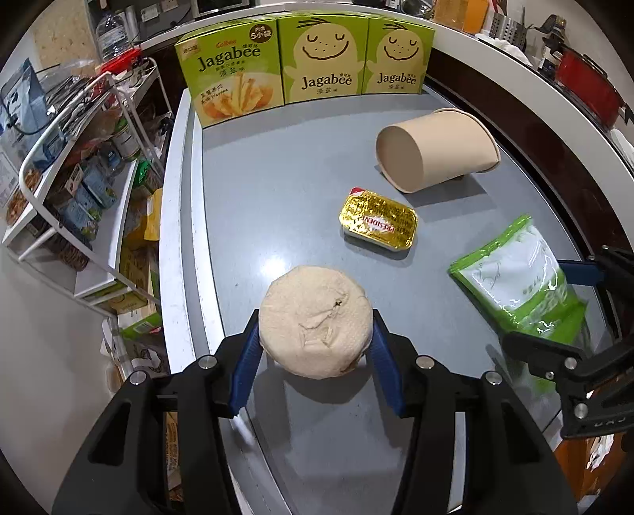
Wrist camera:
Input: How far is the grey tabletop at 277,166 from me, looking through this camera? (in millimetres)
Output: 197 millimetres
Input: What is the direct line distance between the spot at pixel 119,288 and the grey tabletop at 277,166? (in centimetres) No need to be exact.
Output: 51 centimetres
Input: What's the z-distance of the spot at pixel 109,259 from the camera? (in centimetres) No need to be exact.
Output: 41 centimetres
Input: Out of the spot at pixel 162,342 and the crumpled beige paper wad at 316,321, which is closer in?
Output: the crumpled beige paper wad at 316,321
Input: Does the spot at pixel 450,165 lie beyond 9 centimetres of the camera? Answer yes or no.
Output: yes
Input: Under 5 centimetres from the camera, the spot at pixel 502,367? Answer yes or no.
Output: no
